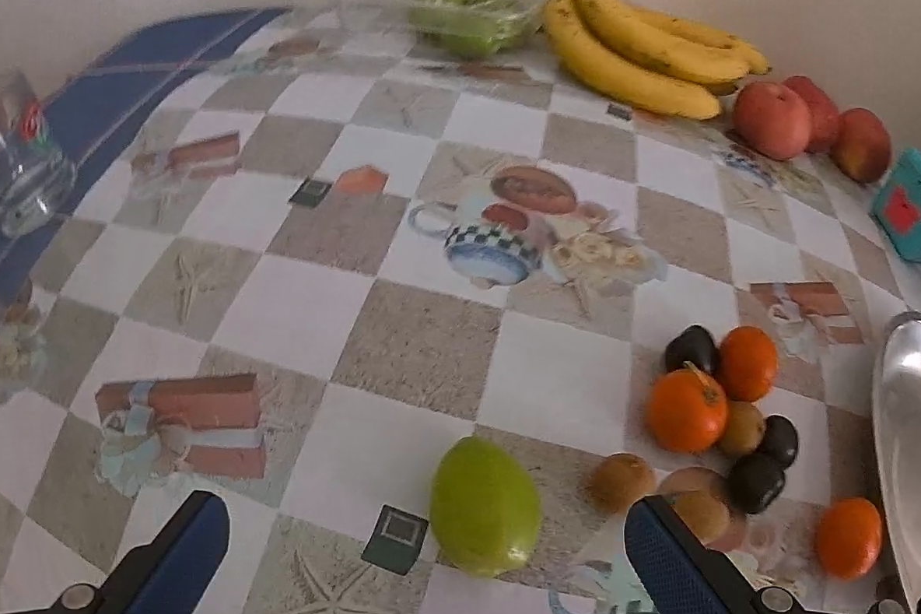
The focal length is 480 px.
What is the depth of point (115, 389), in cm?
20.6
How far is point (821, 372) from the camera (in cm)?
20.9
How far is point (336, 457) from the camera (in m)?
0.192
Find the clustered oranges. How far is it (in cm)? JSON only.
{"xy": [688, 411], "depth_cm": 17.2}
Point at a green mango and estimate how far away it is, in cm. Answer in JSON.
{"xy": [483, 508], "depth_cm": 14.9}
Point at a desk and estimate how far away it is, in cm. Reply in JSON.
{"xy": [337, 352], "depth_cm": 21.7}
